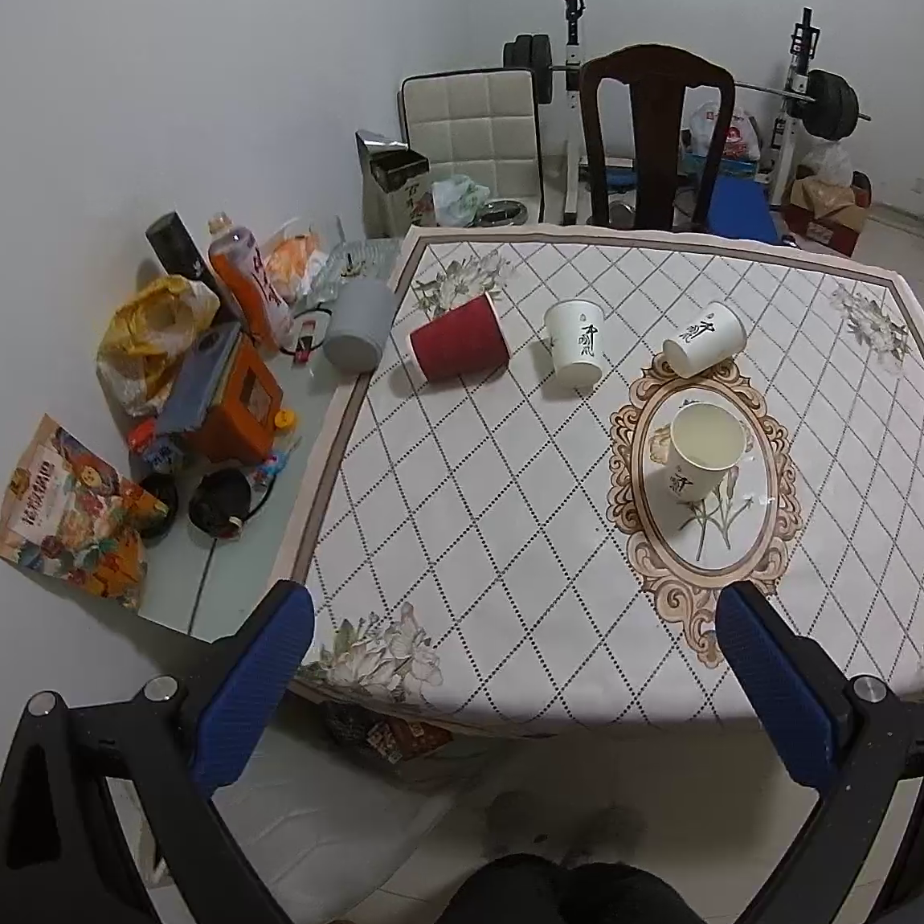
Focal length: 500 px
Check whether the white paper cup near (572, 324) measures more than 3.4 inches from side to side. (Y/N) N
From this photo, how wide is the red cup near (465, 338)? 4.1 inches
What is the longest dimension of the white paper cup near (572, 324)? 4.2 inches
